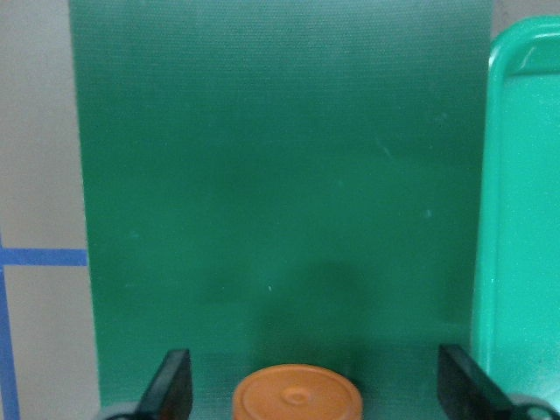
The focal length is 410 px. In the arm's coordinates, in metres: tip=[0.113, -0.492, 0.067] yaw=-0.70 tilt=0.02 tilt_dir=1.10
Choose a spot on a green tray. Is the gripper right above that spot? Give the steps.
Green tray: at (516, 337)
Going straight down, the gripper lands at: (311, 351)
Offset right in the image: about 0.122 m
Offset up in the image: about -0.025 m (measured in the arm's xy plane; from this camera angle, the point appears above the landing spot)
Image right, in the arm's axes = (cos(yaw), sin(yaw)) = (cos(-0.70), sin(-0.70)) = (0.765, -0.644)
Image up, in the arm's axes = (-sin(yaw), cos(yaw)) = (0.644, 0.765)
Move = offset right * image right + offset up * image up = 0.122 * (0.765, -0.644) + (-0.025) * (0.644, 0.765) = (0.077, -0.098) m
Target = tip + move = (0.113, -0.492) + (0.077, -0.098) = (0.190, -0.590) m
Length of the move = sqrt(0.077^2 + (-0.098)^2) = 0.125 m
Lined up (within 0.02 m)? 0.125 >= 0.02, so no
